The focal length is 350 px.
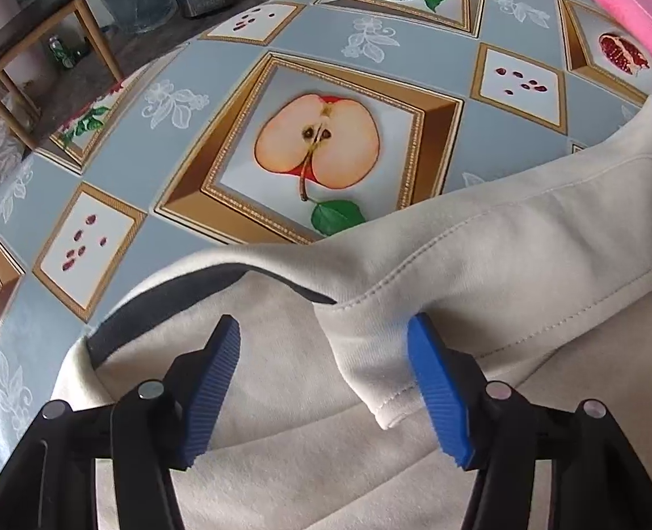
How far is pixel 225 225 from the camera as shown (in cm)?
16.0

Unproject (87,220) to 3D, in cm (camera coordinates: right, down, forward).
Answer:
(-13.8, -2.3, 16.6)

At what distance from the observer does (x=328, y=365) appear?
5.07 inches

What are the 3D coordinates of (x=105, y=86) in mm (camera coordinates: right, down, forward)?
(-754, -592, 898)

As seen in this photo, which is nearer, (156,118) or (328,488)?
(328,488)

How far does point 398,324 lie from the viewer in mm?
116

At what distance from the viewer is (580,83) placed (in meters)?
0.175

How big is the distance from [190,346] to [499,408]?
0.112m

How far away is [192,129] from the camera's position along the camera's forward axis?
0.182m

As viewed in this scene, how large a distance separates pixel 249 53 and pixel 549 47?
226 millimetres

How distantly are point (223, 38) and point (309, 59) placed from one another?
0.251 ft

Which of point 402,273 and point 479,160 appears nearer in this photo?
point 402,273

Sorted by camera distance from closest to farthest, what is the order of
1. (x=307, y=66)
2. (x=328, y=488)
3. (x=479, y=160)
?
1. (x=328, y=488)
2. (x=479, y=160)
3. (x=307, y=66)

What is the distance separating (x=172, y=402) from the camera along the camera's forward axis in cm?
7.4

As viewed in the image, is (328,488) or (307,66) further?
(307,66)

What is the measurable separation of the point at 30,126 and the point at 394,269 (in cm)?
139.6

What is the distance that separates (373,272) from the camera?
114 mm

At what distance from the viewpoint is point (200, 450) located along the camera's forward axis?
0.074 m

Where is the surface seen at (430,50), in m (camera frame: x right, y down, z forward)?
(0.072, -0.142, 0.194)

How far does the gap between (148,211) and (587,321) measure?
0.695 feet

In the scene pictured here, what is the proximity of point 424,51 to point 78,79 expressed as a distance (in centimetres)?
136.5

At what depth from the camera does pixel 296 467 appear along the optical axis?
0.349 feet

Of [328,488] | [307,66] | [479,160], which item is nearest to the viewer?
[328,488]
